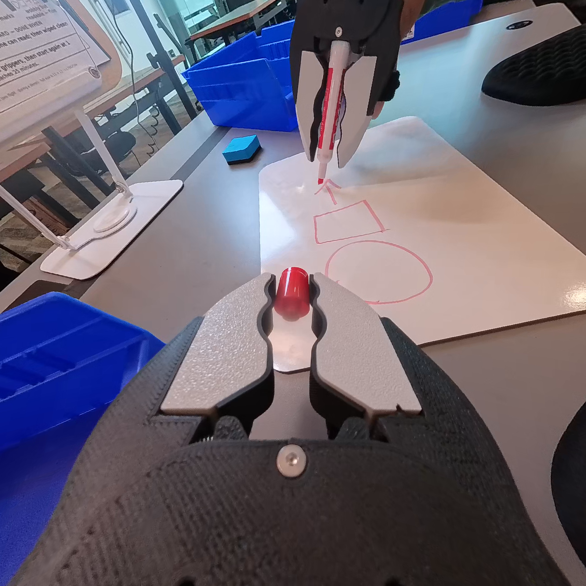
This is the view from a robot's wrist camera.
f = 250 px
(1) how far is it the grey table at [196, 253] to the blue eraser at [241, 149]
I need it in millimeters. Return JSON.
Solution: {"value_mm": 208}
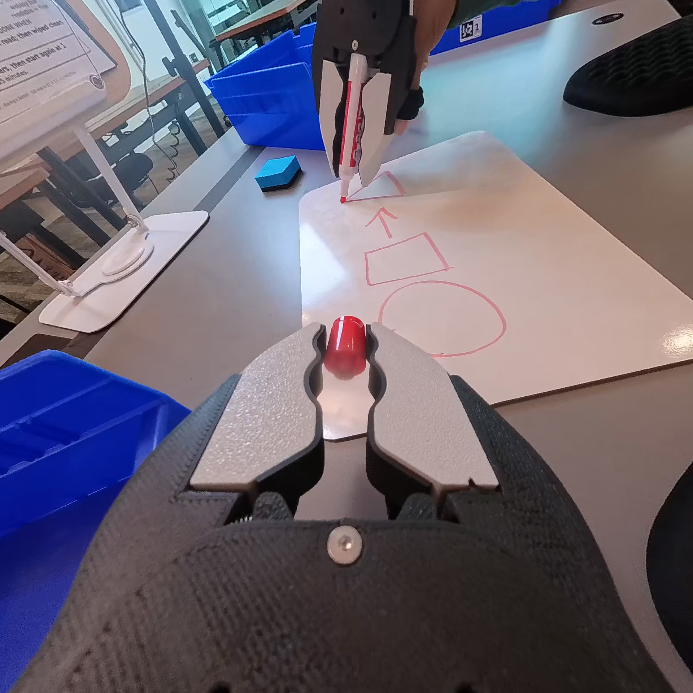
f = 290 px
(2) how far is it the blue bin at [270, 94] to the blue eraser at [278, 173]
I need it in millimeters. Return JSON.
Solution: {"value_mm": 135}
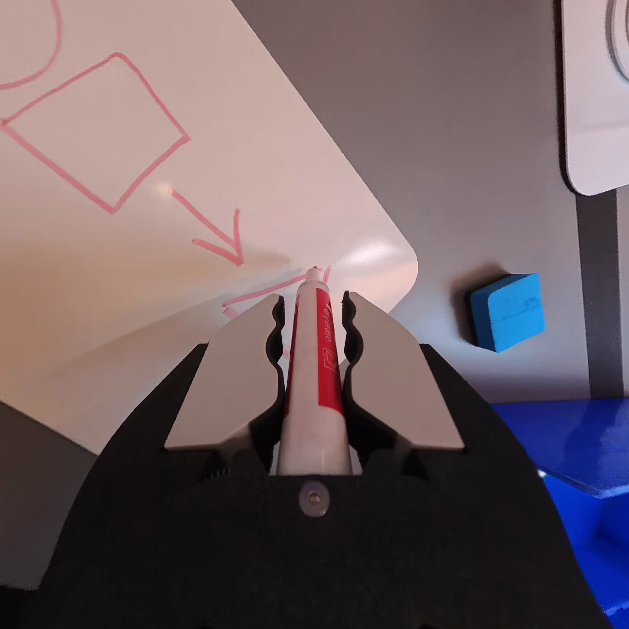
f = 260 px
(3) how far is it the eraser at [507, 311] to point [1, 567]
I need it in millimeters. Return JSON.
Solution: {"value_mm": 359}
